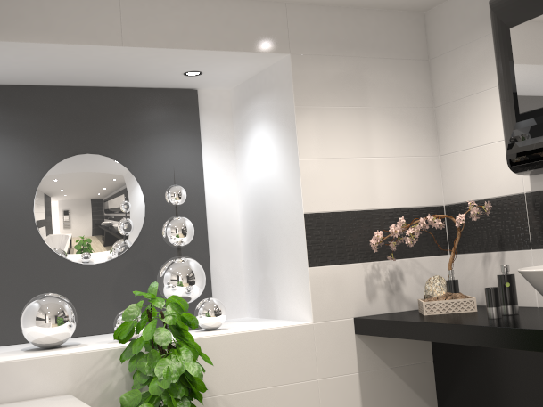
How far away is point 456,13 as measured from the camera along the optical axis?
4.27m

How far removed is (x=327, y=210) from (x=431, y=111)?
90 cm

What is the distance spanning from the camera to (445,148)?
14.5 feet

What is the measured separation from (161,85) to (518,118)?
2095mm

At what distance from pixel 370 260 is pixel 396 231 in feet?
0.75

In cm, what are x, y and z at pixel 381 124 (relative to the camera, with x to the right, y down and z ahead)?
(60, -44, 432)

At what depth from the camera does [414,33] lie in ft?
14.7

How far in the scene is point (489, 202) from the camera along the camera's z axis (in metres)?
4.10

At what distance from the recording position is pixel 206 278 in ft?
15.4

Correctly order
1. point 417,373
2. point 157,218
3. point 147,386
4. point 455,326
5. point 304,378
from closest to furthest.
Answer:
point 455,326
point 147,386
point 304,378
point 417,373
point 157,218

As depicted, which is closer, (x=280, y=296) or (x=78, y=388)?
(x=78, y=388)

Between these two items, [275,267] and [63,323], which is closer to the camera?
[63,323]

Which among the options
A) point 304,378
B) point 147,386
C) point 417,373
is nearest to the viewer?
point 147,386

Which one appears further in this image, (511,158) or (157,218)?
(157,218)

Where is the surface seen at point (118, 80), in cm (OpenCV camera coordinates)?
(-86, -69, 441)

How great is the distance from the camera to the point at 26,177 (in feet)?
14.1

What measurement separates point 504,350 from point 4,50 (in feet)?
9.01

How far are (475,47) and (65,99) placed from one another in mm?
2266

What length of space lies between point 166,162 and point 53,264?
87 centimetres

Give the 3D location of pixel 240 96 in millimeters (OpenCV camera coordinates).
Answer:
(-188, -645, 4746)

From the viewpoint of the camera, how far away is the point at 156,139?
463cm

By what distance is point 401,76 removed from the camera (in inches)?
174

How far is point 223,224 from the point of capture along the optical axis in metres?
4.78
